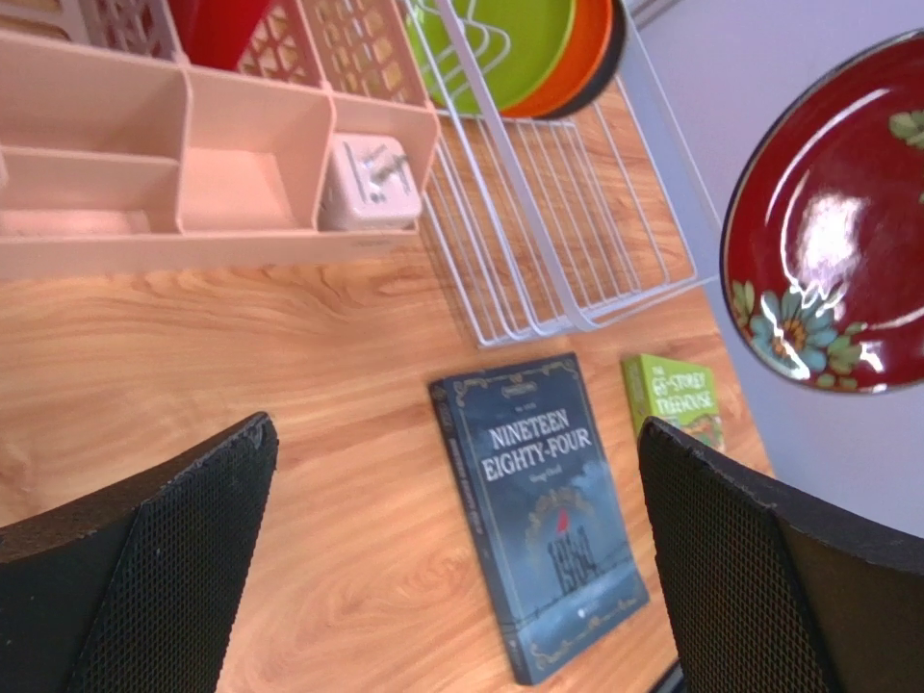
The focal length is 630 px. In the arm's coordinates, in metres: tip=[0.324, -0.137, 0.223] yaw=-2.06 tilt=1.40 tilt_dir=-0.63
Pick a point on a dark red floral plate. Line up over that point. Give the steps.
Dark red floral plate: at (869, 296)
Spot straight below the gripper: (171, 547)
Error right in the image ≈ 0.216 m
Error up in the image ≈ 0.106 m
Image right, in the arm's axes = (cos(yaw), sin(yaw)) = (cos(-2.06), sin(-2.06)) = (-0.470, -0.883)
Image up, in the arm's axes = (-sin(yaw), cos(yaw)) = (0.883, -0.470)
Move = error right * image right + error up * image up = 0.216 * (-0.470, -0.883) + 0.106 * (0.883, -0.470) = (-0.008, -0.241) m
Goal = tip + move = (0.324, -0.137) + (-0.008, -0.241) = (0.316, -0.378) m
Length of the move = sqrt((-0.008)^2 + (-0.241)^2) = 0.241 m
Lined up already (within 0.02 m)? 0.241 >= 0.02, so no
